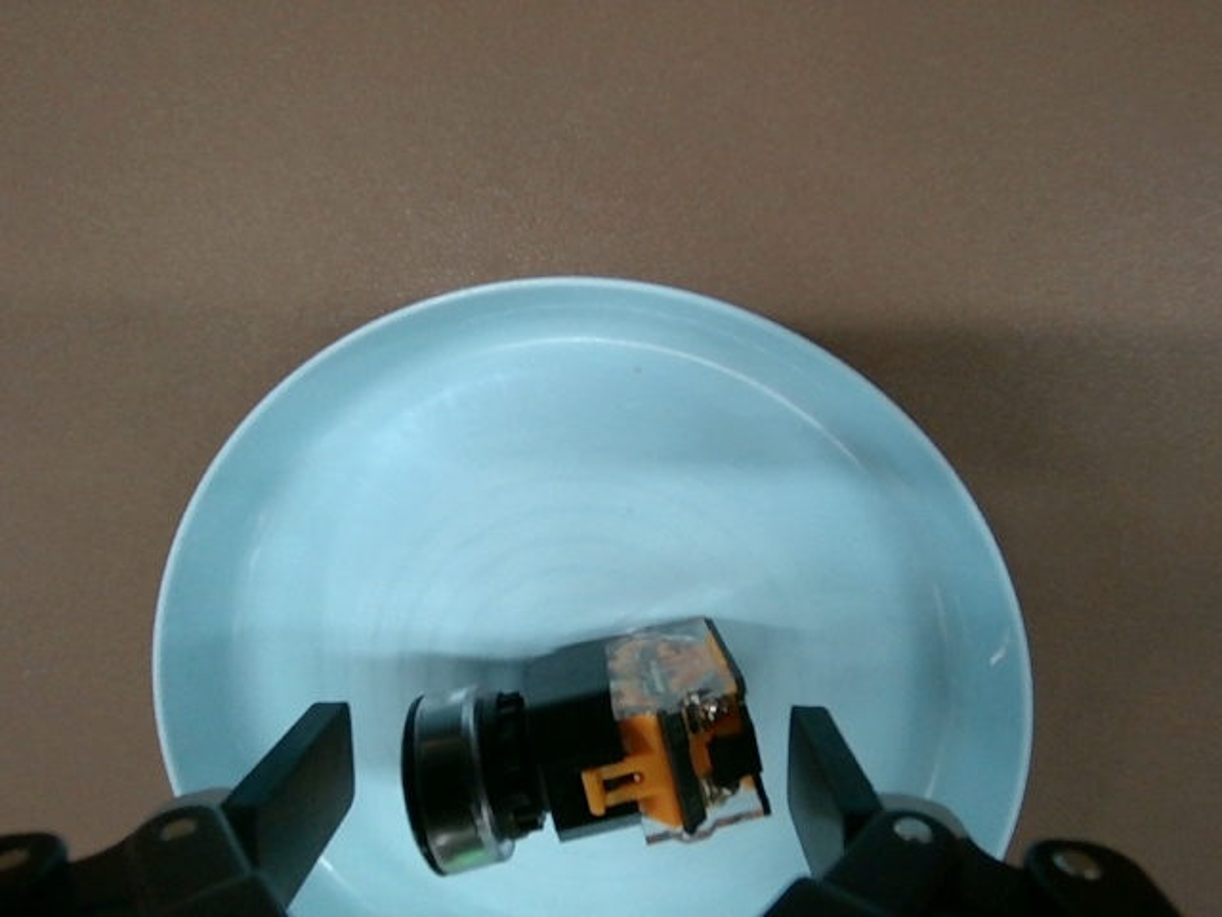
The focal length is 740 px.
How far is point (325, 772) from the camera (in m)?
0.138
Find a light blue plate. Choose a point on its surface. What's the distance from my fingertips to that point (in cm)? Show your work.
Where the fingertips would meet: at (570, 746), depth ≈ 16.4 cm
Light blue plate: at (524, 467), depth ≈ 16.0 cm
Forward = object depth - fingertip depth = 16.0 - 16.4 = -0.4 cm
Right of the fingertips ≈ -1.0 cm
Down from the fingertips ≈ -6.2 cm
Distance = √(forward² + right² + down²) = √((-0.4)² + (-1.0)² + (-6.2)²) = 6.3 cm
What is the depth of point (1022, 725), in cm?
14.6
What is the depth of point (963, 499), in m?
0.141
